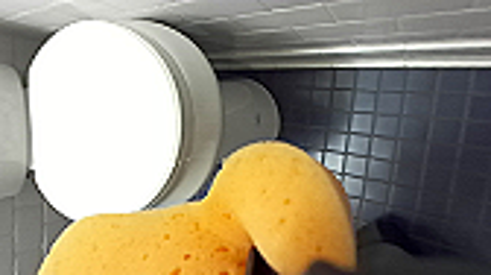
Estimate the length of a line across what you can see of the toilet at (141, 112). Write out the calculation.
Physical span ≈ 55.6 cm
Edges: (31, 125), (269, 97)
Apparent span = √((269 - 31)² + (125 - 97)²) = 240 px
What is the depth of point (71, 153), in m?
0.467
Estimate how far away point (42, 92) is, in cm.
51.2
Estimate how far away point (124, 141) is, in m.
0.371
